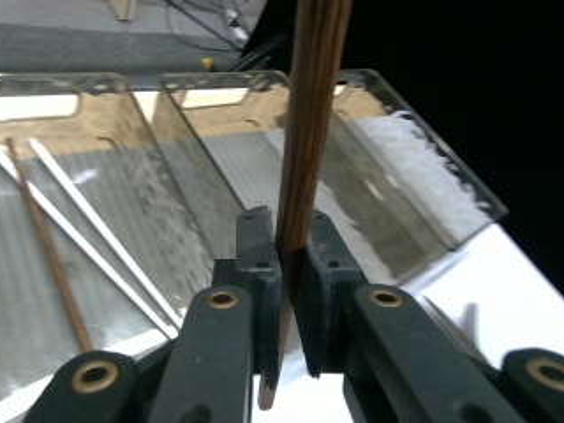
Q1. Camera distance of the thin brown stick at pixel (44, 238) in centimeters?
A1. Looks like 27.4 cm.

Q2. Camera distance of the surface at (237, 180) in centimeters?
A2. Looks like 40.8 cm.

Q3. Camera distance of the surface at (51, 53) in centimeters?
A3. Looks like 134.5 cm.

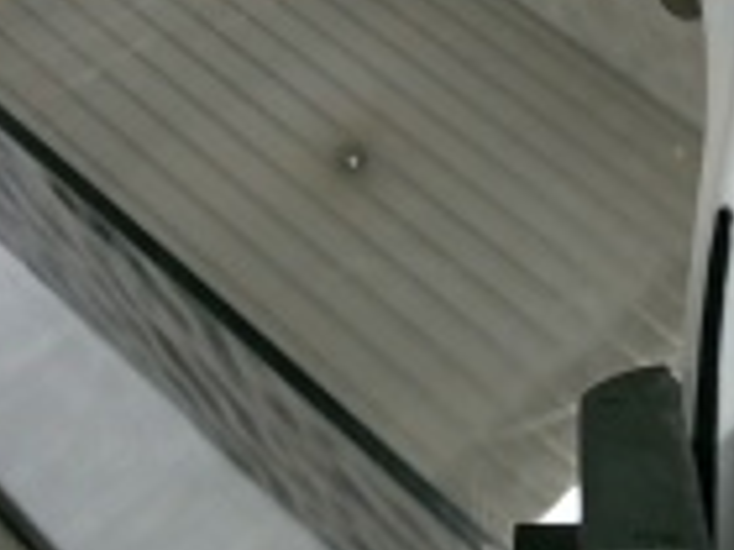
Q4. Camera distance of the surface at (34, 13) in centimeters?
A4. Looks like 34.0 cm.

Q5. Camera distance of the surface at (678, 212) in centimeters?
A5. Looks like 28.6 cm.

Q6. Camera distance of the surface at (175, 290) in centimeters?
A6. Looks like 20.0 cm.

